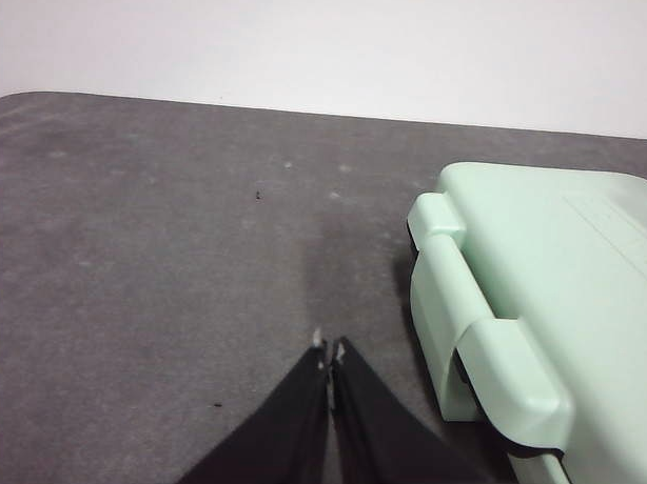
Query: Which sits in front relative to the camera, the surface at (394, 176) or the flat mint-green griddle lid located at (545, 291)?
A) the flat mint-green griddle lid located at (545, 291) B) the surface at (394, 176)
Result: A
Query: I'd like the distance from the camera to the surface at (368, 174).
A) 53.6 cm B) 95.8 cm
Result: A
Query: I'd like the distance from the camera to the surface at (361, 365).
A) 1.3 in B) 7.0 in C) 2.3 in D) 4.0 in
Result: D
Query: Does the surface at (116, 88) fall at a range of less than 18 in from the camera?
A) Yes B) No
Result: B
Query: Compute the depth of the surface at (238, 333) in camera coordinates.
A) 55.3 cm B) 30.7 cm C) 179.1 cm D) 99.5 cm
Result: B
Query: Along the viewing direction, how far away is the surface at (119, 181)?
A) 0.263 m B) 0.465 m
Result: B
